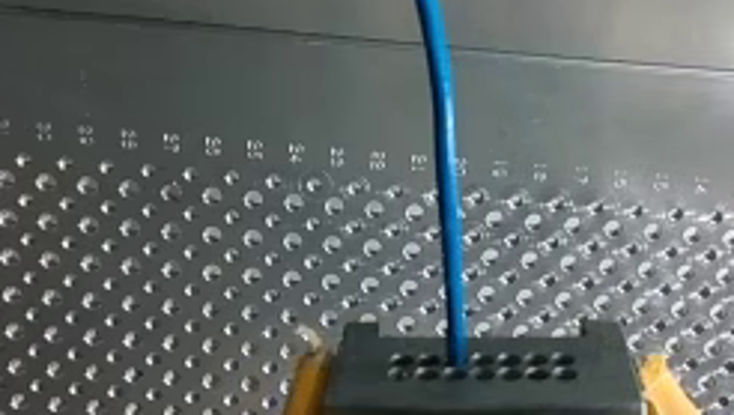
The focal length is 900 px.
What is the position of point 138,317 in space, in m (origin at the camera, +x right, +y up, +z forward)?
(-0.117, -0.057, 0.476)

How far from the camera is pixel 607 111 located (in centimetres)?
42.5

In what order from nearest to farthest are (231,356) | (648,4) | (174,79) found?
(648,4) < (174,79) < (231,356)

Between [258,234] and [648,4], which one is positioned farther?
[258,234]

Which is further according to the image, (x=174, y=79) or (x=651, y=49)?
(x=174, y=79)

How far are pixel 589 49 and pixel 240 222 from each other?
0.190m

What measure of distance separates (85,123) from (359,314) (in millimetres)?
161

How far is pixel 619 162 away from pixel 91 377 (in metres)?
0.296

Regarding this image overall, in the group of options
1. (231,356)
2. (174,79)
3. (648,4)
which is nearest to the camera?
(648,4)

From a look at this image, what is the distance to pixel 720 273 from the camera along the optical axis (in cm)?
44.3

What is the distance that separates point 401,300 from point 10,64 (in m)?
0.216

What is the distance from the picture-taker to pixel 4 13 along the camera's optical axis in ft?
1.458

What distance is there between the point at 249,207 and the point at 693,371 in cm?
24.5

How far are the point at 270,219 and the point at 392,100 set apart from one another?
3.42 inches

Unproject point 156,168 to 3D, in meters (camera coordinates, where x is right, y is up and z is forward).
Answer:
(-0.102, 0.018, 0.456)

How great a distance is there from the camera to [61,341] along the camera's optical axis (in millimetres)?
484

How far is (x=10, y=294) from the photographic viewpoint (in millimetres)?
482

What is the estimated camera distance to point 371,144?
0.442m

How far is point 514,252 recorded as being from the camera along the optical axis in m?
0.447

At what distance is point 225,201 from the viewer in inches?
17.95

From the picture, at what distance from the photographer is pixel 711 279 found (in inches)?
17.33

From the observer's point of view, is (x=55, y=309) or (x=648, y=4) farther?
(x=55, y=309)

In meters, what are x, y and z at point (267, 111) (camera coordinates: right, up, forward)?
(-0.047, 0.046, 0.443)
